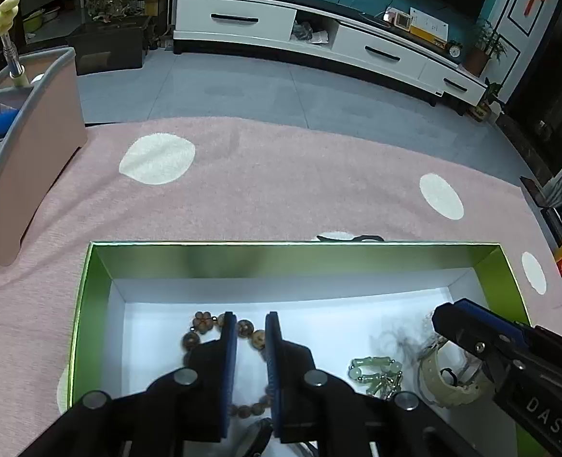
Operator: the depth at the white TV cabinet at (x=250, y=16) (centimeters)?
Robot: The camera is 120.2 centimeters from the white TV cabinet at (x=250, y=16).
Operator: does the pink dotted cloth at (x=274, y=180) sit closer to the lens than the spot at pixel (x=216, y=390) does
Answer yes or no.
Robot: No
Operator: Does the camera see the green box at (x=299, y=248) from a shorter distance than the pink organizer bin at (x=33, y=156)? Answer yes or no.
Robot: Yes
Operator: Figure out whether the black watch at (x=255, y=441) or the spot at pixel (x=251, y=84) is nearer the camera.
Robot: The black watch at (x=255, y=441), I think.
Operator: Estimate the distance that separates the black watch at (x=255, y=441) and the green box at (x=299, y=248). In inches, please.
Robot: I'd say 3.9 inches.
